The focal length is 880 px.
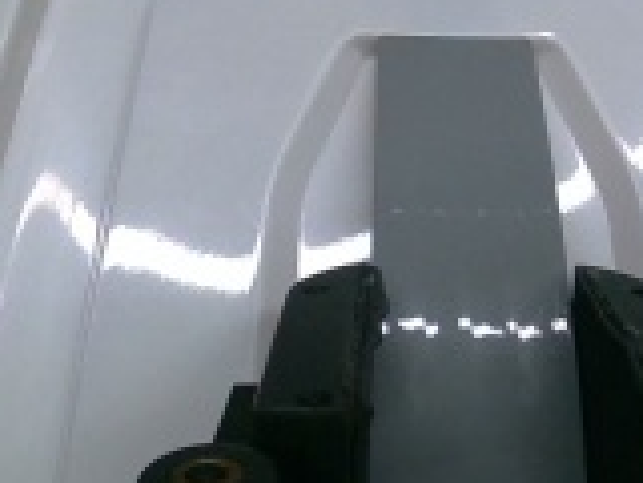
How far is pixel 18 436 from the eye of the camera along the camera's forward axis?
107 mm

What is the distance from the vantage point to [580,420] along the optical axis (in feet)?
0.297

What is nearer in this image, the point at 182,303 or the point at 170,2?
the point at 182,303

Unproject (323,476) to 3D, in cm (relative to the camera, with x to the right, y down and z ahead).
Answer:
(0.0, 2.0, 7.2)

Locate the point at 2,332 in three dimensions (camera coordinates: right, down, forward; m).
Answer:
(-0.040, 0.012, 0.114)

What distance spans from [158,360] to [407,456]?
1.43 inches

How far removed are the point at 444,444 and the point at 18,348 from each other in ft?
0.186

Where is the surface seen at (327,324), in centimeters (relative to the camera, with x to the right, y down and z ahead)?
(0.1, 0.8, 8.5)

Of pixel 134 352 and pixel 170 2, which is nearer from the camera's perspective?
pixel 134 352

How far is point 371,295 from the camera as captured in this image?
93 millimetres

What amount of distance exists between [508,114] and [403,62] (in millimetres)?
18

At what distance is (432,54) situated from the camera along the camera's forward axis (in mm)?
125

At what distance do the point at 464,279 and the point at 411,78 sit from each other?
35 mm

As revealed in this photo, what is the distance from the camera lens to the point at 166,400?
106 millimetres

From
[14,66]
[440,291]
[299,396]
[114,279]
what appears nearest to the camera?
[299,396]

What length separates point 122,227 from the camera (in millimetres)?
123

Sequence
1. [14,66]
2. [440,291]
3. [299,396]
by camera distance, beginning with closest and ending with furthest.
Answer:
1. [299,396]
2. [440,291]
3. [14,66]

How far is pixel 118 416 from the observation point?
0.105 metres

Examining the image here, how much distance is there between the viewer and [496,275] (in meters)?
0.098

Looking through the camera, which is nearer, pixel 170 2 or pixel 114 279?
pixel 114 279

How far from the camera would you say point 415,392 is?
9.1 centimetres

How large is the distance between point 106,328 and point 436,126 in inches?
1.94
